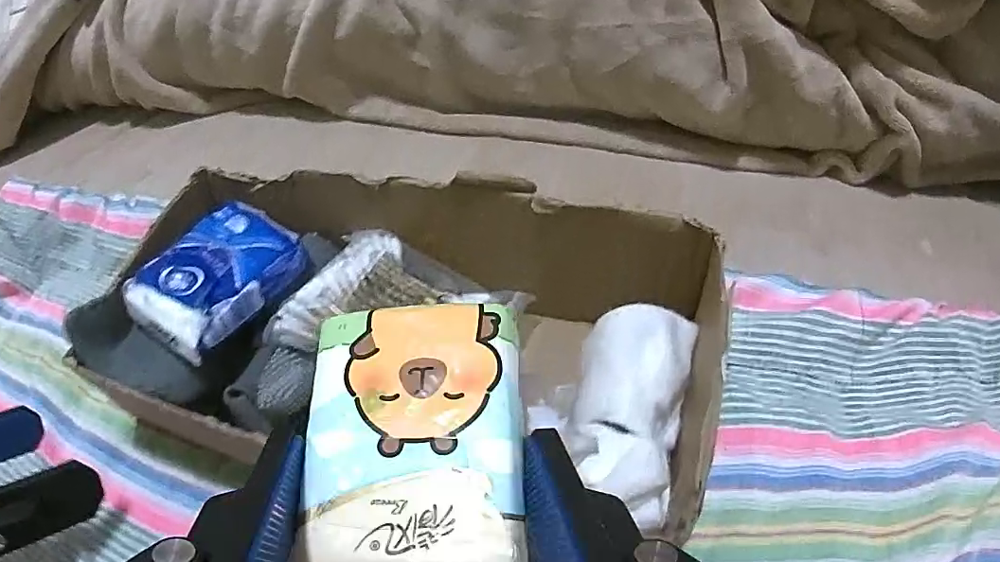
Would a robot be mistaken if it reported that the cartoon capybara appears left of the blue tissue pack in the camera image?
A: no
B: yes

B

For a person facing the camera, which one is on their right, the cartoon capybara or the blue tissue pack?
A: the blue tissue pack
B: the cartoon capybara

A

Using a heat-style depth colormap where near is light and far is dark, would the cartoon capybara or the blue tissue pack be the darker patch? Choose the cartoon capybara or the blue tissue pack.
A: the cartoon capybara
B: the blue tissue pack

B

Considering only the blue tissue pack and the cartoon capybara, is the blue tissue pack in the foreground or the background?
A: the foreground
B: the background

B

